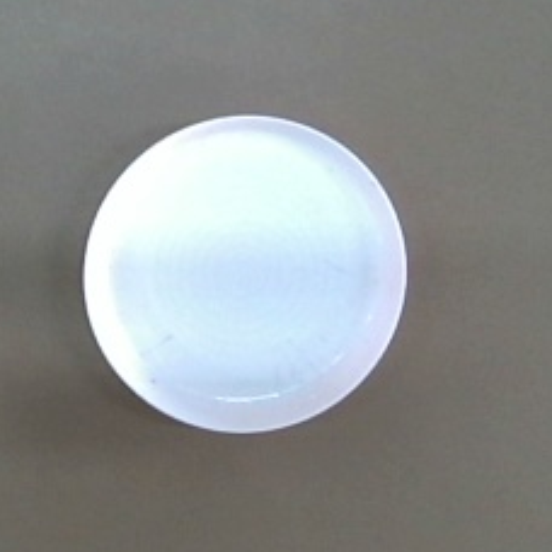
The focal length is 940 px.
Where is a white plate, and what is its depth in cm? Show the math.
Position in the image: (245, 248)
Edge pixels: (175, 414), (316, 131)
Span in pixels = sqrt((316 - 175)**2 + (414 - 131)**2) = 316 px
Physical span ~ 18.4 cm
Distance = focal length * physical span / span in pixels = 940 * 18.4 / 316 = 54.7 cm
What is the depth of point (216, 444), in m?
0.573
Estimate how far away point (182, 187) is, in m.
0.543
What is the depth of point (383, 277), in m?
0.546
